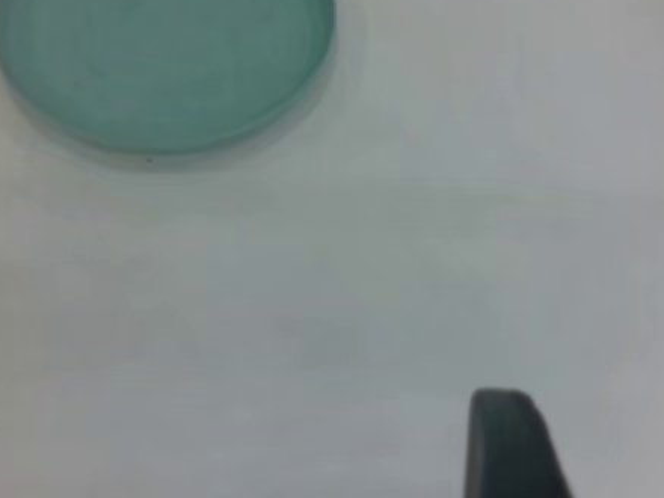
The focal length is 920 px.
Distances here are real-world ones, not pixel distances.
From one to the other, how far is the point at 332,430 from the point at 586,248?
171mm

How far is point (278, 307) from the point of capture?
47.3 centimetres

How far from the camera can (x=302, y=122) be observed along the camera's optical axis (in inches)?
20.74

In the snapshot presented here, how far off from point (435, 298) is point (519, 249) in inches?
2.18

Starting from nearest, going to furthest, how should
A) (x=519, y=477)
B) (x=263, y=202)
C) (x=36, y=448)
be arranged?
(x=519, y=477), (x=36, y=448), (x=263, y=202)

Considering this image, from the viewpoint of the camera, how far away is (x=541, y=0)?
0.583m

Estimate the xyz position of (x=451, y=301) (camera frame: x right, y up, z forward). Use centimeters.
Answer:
(6.2, -2.7, 48.0)

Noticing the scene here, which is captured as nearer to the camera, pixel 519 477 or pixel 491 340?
pixel 519 477

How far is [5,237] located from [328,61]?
0.698 ft

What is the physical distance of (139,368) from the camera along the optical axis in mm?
452

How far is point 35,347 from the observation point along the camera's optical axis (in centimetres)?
45.3

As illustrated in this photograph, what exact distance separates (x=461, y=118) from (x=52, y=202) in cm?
23.6

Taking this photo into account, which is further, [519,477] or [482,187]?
[482,187]

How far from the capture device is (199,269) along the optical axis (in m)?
0.480

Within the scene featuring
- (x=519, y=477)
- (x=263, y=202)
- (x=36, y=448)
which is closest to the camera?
(x=519, y=477)

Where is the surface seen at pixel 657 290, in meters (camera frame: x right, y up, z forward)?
(0.169, -0.021, 0.489)

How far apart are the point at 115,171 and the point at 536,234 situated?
0.763 ft

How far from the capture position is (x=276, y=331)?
1.529 ft

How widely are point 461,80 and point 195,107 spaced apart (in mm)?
158

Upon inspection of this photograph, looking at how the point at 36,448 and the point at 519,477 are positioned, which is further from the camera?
the point at 36,448

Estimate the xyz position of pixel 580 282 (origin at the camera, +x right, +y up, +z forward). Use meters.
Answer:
(0.130, -0.018, 0.489)

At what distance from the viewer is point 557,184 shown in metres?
0.517

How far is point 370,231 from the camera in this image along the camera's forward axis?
1.629 ft
